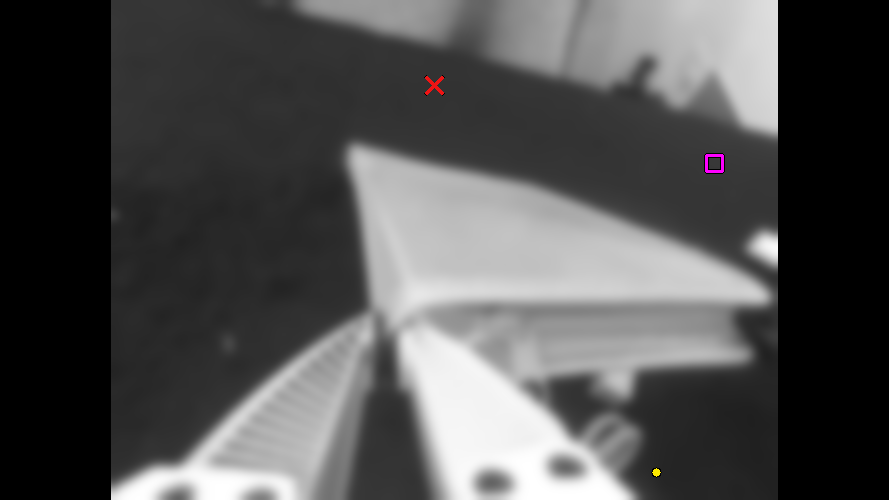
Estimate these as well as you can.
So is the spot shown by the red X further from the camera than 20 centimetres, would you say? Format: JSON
{"result": true}

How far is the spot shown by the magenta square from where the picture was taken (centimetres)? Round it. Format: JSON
{"result_cm": 40}

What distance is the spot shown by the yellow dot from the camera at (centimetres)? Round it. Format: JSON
{"result_cm": 24}

